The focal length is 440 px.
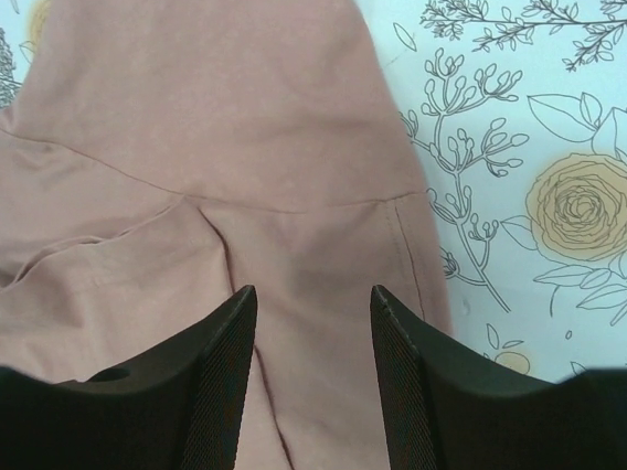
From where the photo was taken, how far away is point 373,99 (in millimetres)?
175

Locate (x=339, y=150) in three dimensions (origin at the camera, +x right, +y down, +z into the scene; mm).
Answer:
(11, -35, 181)

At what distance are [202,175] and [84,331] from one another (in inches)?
4.62

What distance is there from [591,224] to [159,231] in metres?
0.181

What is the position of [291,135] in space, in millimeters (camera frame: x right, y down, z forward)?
(-9, -43, 188)

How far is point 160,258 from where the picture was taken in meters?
0.215

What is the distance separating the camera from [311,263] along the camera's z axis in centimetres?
19.1

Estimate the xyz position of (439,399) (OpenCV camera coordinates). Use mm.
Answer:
(19, 24, 63)

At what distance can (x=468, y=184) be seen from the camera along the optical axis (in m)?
0.167

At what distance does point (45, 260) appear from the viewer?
9.23 inches

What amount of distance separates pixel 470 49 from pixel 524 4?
22 mm

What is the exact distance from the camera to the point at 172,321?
21.9cm

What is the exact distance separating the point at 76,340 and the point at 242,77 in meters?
0.173

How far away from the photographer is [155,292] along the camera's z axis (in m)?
0.222

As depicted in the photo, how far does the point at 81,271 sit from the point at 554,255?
0.745 ft

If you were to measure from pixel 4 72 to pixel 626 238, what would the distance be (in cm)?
31.2

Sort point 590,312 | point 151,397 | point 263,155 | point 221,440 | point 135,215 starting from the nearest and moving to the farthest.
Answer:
point 151,397 → point 221,440 → point 590,312 → point 263,155 → point 135,215

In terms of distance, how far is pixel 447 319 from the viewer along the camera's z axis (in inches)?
6.74

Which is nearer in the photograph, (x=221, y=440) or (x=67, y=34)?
(x=221, y=440)

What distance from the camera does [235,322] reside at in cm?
11.1

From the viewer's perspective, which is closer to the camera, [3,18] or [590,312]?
[590,312]

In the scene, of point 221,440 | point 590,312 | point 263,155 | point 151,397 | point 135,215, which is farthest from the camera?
point 135,215
